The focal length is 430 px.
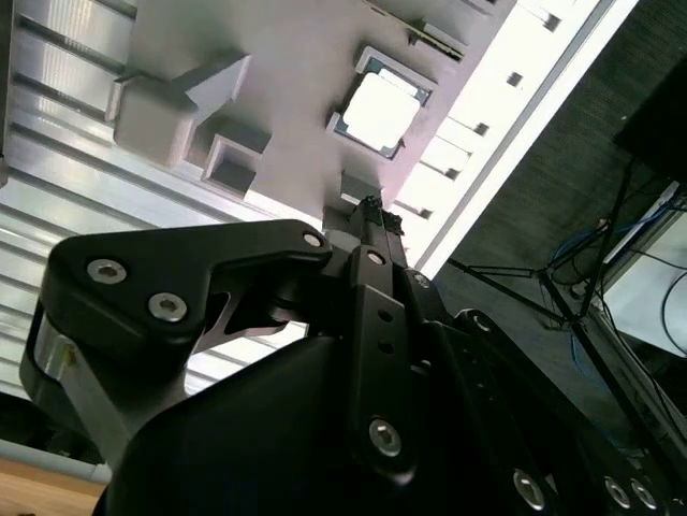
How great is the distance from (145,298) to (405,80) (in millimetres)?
257

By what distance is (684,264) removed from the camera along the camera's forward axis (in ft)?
3.909

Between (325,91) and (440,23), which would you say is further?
(325,91)

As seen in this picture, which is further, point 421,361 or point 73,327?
point 421,361

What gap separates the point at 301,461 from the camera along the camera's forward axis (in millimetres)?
62

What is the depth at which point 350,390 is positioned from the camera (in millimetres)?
70

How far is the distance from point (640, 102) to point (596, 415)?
1.272m

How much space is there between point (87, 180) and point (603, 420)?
206.4 cm

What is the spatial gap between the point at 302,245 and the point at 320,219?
25.1cm

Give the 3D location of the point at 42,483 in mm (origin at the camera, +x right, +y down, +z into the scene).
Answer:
(-565, 429, 796)

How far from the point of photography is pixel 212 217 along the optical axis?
36.5 centimetres

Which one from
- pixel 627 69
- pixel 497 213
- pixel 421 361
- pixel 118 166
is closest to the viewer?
pixel 421 361

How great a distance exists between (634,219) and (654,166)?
177 millimetres

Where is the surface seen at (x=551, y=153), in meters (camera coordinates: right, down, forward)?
(0.584, -0.286, 1.179)

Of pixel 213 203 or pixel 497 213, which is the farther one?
pixel 497 213

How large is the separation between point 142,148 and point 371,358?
15.3cm

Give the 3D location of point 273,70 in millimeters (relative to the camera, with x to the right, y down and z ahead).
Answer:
(-48, -129, 295)

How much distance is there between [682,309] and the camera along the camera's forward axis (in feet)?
4.204

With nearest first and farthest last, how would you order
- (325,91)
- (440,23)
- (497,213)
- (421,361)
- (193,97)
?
1. (421,361)
2. (193,97)
3. (440,23)
4. (325,91)
5. (497,213)

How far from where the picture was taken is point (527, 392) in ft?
0.323

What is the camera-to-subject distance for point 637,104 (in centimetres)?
110.0

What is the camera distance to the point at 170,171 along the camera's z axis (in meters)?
0.343

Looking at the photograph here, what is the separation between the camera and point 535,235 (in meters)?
1.322
